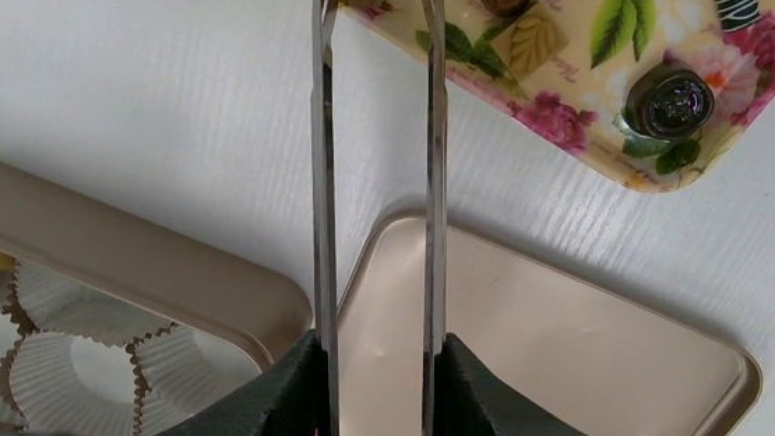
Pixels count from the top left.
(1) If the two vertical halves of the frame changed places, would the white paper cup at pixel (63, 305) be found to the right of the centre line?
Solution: yes
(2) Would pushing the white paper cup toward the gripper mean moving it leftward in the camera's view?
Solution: no
